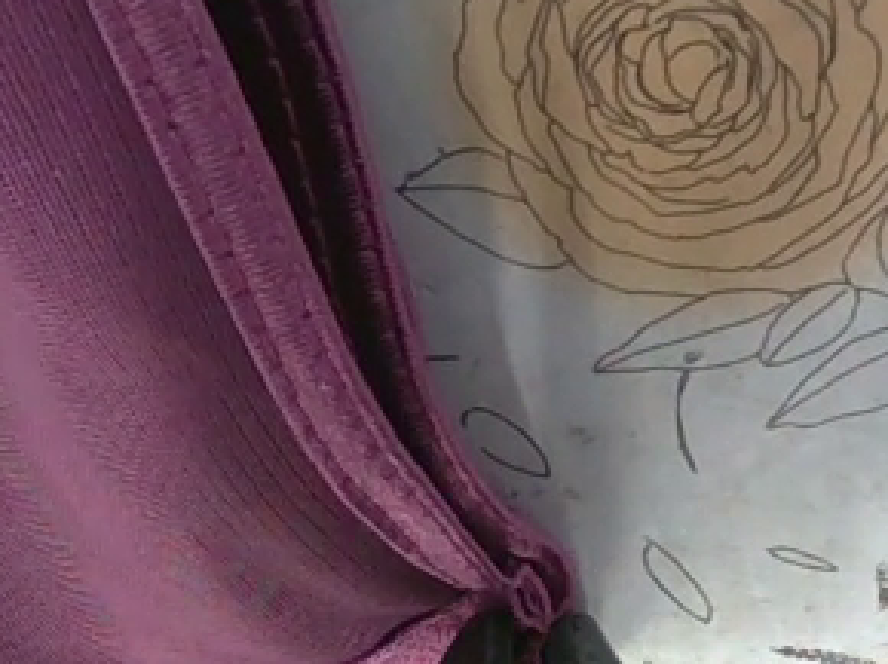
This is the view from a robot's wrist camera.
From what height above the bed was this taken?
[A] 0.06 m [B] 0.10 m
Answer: B
